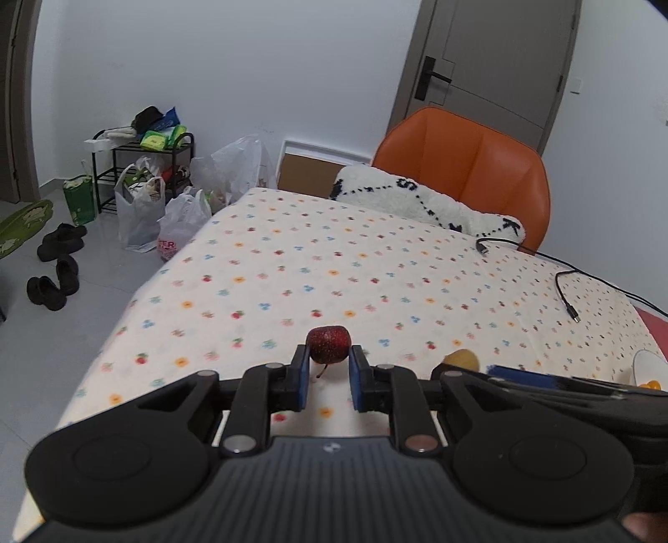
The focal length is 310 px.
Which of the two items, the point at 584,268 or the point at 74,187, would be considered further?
the point at 74,187

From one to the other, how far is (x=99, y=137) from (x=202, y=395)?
190.7cm

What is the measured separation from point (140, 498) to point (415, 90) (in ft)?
5.253

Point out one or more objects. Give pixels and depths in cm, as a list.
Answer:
- counter (292, 267): 26.0 cm
- small dark red fruit (328, 344): 15.5 cm

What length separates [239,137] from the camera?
145.4 centimetres

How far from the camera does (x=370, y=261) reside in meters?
0.294

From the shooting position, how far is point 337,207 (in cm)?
38.1

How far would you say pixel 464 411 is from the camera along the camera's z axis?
7.1 cm

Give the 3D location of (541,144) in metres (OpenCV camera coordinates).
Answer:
(1.142, -0.733, 1.294)

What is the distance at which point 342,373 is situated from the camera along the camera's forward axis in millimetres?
184

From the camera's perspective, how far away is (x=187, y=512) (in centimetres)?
3.7

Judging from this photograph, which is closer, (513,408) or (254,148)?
(513,408)

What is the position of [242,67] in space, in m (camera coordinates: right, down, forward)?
(-0.443, -1.050, 1.236)

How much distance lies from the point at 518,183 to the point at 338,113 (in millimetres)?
1010

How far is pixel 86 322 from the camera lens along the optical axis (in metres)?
0.949

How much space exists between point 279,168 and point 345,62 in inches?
24.61

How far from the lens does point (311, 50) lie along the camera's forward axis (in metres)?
1.184

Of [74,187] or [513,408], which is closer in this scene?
[513,408]
